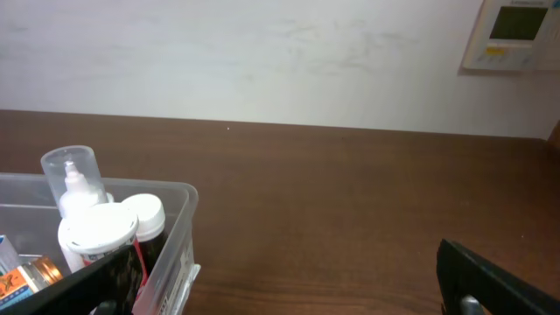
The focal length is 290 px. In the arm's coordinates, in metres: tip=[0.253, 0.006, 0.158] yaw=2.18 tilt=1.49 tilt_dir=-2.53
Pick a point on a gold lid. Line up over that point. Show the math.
Gold lid: pixel (44, 263)
Spot straight below the gripper: below the image
Offset right in the image ~ -0.195 m
Offset up in the image ~ 0.097 m
Image right, in the arm's axes = (cos(yaw), sin(yaw)) = (cos(2.18), sin(2.18)) = (-0.572, 0.820)
Image up, in the arm's axes = (-sin(yaw), cos(yaw)) = (-0.820, -0.572)
Move = offset right * image right + offset up * image up = -0.195 * (-0.572, 0.820) + 0.097 * (-0.820, -0.572) = (0.032, -0.215) m
Target = tip + move = (0.253, 0.006) + (0.032, -0.215) = (0.285, -0.209) m
Length of the move = sqrt(0.032**2 + (-0.215)**2) = 0.217 m
Lined up already (within 0.02 m)? 0.217 >= 0.02, so no
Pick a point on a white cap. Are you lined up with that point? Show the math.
White cap: pixel (144, 205)
Spot straight below the gripper: below the image
Offset right in the image ~ -0.090 m
Offset up in the image ~ 0.089 m
Image right, in the arm's axes = (cos(yaw), sin(yaw)) = (cos(2.18), sin(2.18)) = (-0.572, 0.820)
Image up, in the arm's axes = (-sin(yaw), cos(yaw)) = (-0.820, -0.572)
Move = offset right * image right + offset up * image up = -0.090 * (-0.572, 0.820) + 0.089 * (-0.820, -0.572) = (-0.021, -0.125) m
Target = tip + move = (0.253, 0.006) + (-0.021, -0.125) = (0.232, -0.119) m
Length of the move = sqrt((-0.021)**2 + (-0.125)**2) = 0.127 m
Lined up (within 0.02 m)? 0.127 >= 0.02, so no
